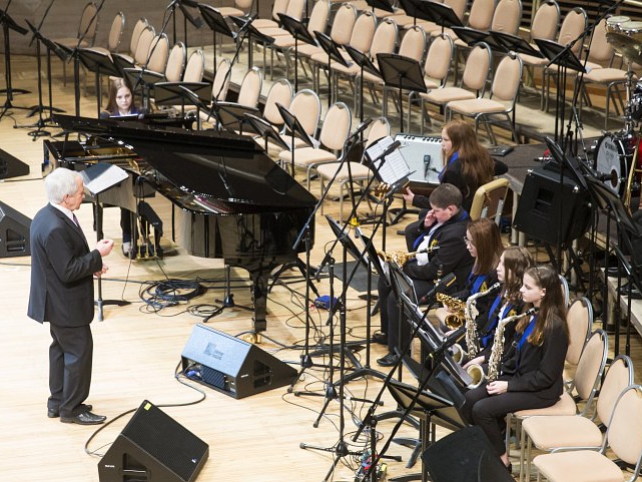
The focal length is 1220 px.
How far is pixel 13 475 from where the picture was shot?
5871mm

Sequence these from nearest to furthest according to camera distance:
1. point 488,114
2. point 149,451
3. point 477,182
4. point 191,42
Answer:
point 149,451 < point 477,182 < point 488,114 < point 191,42

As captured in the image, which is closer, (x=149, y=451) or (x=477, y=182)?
(x=149, y=451)

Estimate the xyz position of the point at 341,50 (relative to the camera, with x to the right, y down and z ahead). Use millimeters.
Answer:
(204, -1950, 12567)

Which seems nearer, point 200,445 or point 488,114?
point 200,445

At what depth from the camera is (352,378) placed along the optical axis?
6.63 metres

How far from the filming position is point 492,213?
28.0 feet

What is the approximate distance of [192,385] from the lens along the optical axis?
22.8 ft

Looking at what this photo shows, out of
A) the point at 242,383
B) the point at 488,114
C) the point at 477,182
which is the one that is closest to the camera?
the point at 242,383

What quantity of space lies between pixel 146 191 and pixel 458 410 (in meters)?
3.55

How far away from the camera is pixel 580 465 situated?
502 centimetres

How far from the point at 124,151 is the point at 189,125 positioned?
2.35 ft

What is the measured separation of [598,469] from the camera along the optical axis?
4.98 metres

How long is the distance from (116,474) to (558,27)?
722 cm

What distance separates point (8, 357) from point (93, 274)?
1545mm

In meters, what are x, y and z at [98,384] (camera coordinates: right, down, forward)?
(-1.27, 0.82, 6.92)

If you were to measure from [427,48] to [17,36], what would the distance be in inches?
257

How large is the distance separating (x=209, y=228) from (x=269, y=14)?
31.1 feet

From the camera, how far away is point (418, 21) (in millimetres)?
13355

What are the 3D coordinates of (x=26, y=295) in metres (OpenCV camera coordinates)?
(-2.00, 0.37, 8.24)

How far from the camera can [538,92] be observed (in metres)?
11.9

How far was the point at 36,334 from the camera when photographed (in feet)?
24.9

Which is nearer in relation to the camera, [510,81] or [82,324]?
[82,324]
